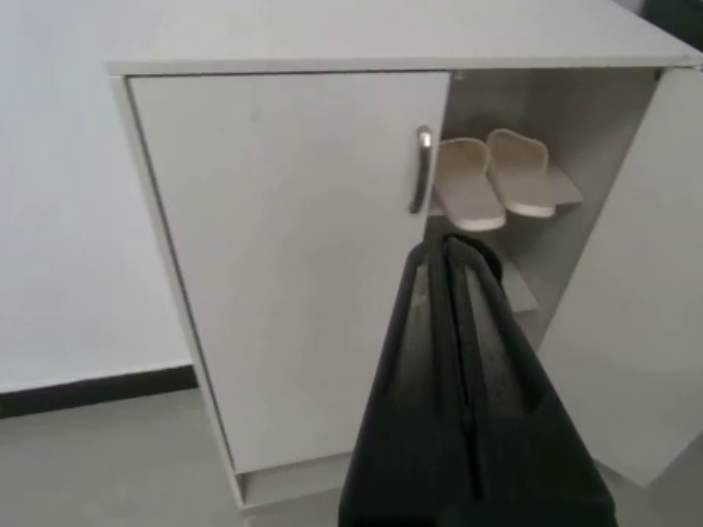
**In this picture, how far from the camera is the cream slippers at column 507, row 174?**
0.625 meters

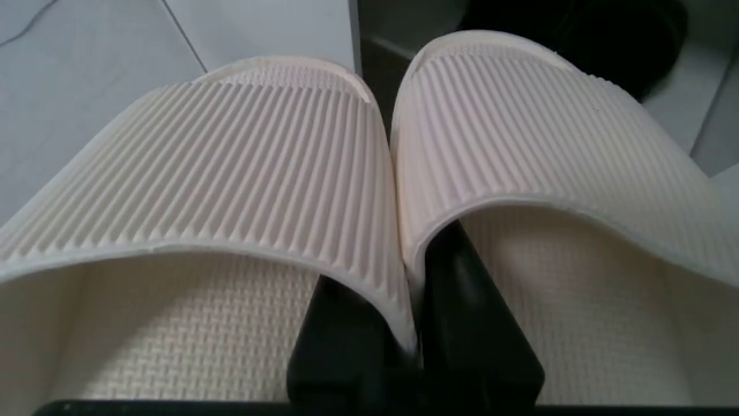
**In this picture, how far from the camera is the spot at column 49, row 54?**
0.717 meters

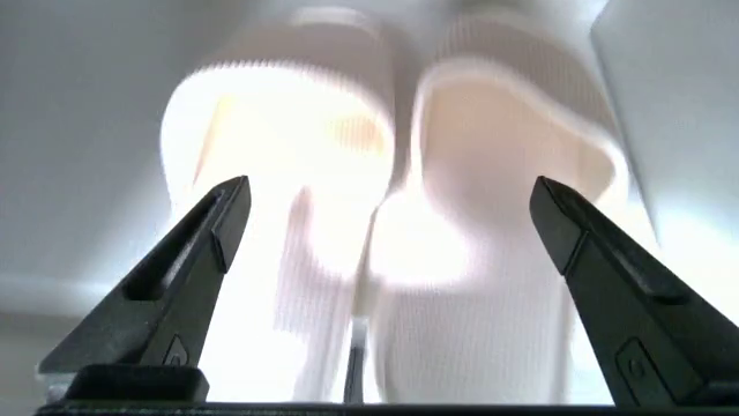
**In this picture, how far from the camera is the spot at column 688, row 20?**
0.213 meters

